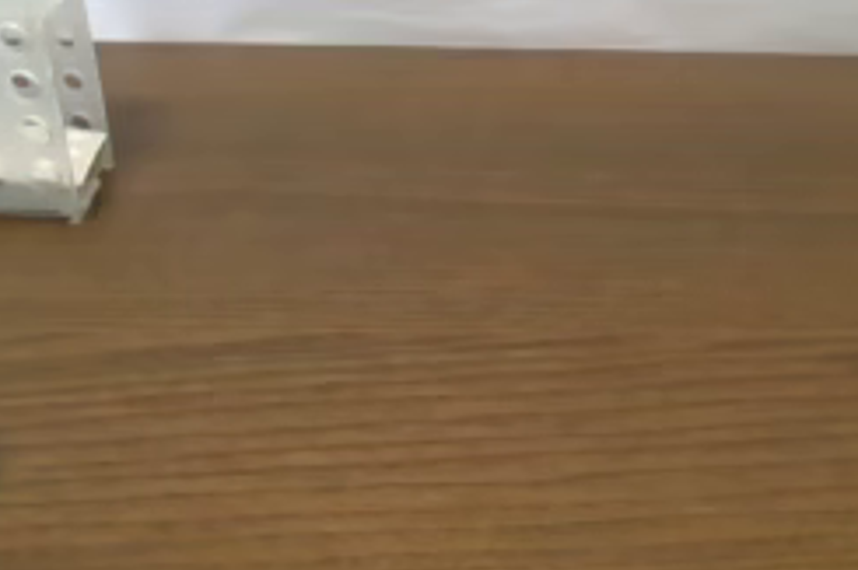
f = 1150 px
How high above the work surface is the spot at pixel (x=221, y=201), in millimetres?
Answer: 0 mm
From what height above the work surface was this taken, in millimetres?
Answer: 249 mm
